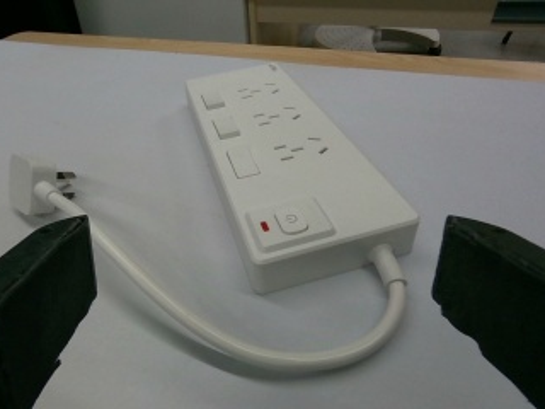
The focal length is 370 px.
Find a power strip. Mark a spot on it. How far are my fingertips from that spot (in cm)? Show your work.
Where the fingertips would meet: at (258, 225), depth ≈ 11.2 cm
Power strip: at (315, 208), depth ≈ 18.8 cm
Forward = object depth − fingertip depth = 18.8 − 11.2 = 7.6 cm
Right of the fingertips ≈ 3.5 cm
Down from the fingertips ≈ -0.4 cm
Distance = √(forward² + right² + down²) = √(7.6² + 3.5² + (-0.4)²) = 8.4 cm
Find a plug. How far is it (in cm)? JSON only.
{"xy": [33, 171], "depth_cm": 22.3}
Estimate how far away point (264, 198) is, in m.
0.200
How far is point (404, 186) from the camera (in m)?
0.231
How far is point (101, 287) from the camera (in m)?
0.197
